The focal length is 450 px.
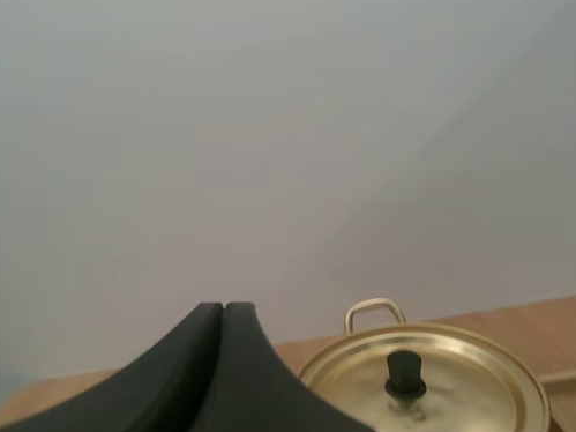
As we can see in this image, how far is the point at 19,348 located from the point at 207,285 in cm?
24.7

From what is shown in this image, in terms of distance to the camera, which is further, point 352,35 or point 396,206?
point 396,206

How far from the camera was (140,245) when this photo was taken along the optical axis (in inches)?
19.44

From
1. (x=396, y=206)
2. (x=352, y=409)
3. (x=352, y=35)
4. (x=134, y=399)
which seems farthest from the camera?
(x=396, y=206)

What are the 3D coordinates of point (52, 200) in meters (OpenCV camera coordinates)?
(-0.253, -0.017, 0.474)

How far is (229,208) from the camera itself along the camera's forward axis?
485mm

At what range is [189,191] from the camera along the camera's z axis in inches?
18.78

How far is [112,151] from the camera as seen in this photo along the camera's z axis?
1.510ft

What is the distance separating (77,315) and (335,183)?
1.101 ft

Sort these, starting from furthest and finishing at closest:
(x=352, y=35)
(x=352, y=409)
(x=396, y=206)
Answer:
(x=396, y=206) → (x=352, y=35) → (x=352, y=409)

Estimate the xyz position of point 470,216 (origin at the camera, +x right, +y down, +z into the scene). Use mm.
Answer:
(200, 1, 497)

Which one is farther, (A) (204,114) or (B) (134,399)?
(A) (204,114)

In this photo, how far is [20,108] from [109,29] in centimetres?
12.1

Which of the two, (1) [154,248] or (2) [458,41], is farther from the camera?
(1) [154,248]

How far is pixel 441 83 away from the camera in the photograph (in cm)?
45.3

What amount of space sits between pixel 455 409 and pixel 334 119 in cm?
28.7

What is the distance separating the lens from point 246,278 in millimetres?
511

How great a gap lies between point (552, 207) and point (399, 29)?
257mm

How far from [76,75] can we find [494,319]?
0.522 metres

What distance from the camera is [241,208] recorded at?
485 millimetres

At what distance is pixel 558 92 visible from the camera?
46.0 cm

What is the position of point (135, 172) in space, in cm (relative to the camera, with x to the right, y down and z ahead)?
(-16.0, -4.5, 46.9)

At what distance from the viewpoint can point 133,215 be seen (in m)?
0.483
